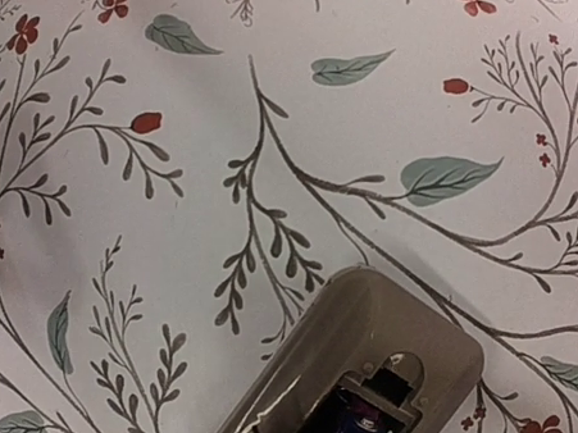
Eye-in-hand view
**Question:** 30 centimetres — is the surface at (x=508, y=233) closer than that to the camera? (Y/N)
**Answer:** Y

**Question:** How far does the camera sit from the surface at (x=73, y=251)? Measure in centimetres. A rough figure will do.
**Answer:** Close to 14 centimetres.

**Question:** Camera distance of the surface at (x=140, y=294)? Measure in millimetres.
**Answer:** Maybe 131 millimetres.

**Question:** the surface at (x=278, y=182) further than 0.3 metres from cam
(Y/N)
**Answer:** N

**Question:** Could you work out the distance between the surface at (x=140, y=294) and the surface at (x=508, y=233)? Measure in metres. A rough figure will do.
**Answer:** Roughly 0.11 metres in a straight line.

